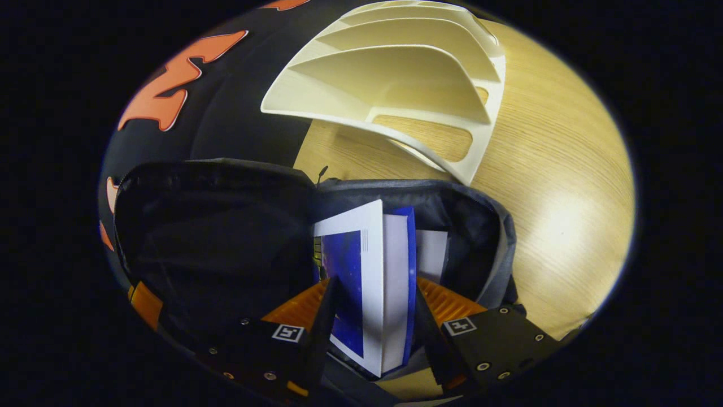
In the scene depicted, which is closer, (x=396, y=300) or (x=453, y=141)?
(x=396, y=300)

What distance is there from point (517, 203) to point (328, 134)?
0.418 meters

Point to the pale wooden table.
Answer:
[565,198]

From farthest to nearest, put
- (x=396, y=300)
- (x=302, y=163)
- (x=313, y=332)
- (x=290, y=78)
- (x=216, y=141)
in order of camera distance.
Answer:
(x=302, y=163) > (x=216, y=141) > (x=290, y=78) > (x=396, y=300) > (x=313, y=332)

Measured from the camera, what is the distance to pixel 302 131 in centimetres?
47.9

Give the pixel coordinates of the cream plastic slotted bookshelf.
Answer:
[395,85]

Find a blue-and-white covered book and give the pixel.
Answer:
[361, 271]

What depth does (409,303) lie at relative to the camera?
0.097m

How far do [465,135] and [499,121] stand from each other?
52 mm

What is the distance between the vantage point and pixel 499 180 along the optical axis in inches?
6.07

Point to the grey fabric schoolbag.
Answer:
(486,226)

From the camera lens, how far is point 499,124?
0.143m

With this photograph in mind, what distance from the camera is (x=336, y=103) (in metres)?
0.235

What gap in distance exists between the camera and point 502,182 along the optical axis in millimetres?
152

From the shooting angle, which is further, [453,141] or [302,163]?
[302,163]

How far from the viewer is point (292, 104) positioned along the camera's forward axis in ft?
0.646

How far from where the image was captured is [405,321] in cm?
9.2

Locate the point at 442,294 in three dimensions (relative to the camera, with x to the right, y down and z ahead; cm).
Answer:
(5.3, 6.5, 9.8)

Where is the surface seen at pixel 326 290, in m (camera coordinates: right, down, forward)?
(-0.027, 0.069, 0.120)

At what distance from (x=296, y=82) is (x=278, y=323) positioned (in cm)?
29.5

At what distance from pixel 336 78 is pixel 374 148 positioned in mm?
150
